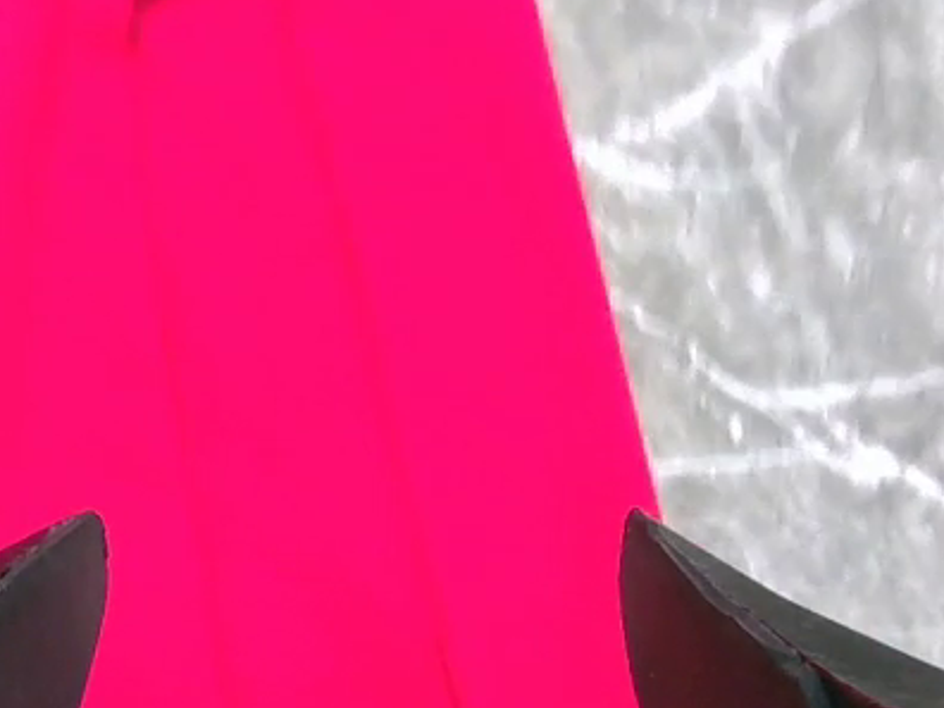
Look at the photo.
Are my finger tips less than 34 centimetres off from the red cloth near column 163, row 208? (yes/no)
yes
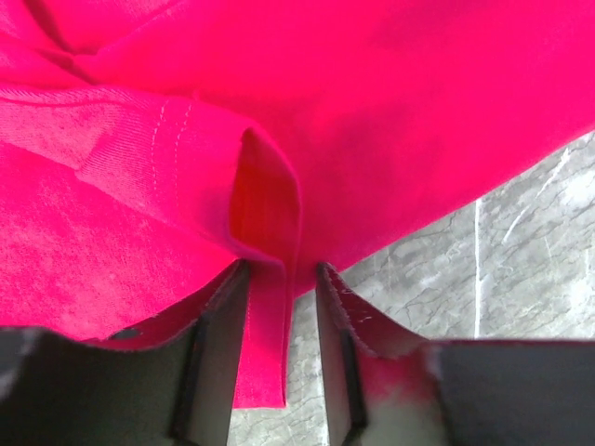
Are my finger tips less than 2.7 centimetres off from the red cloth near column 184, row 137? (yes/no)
no
